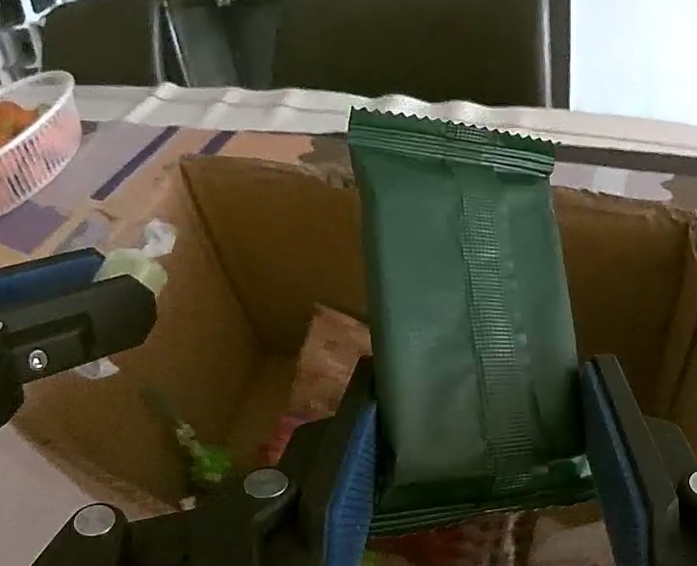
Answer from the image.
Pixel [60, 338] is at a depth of 125mm.
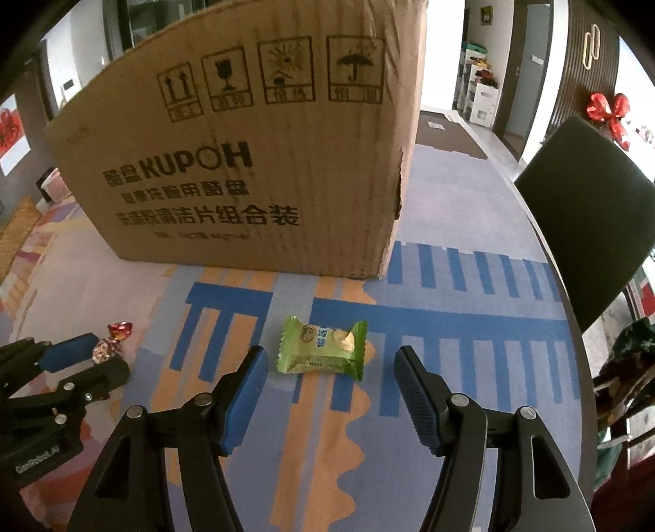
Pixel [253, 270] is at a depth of 161mm.
